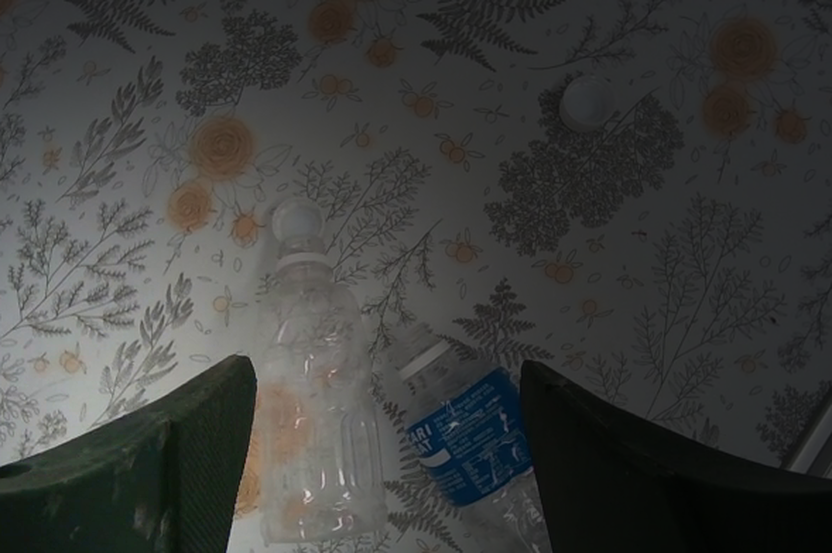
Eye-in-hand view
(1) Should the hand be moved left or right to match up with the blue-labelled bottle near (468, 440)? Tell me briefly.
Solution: Looks like right.
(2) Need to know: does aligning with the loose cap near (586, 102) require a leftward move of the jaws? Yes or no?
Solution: No
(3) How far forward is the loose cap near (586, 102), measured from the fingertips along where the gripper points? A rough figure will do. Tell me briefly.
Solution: 0.23 meters in the pointing direction.
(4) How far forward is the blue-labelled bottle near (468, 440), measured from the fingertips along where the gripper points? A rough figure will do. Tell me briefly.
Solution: Estimated 0.04 meters.
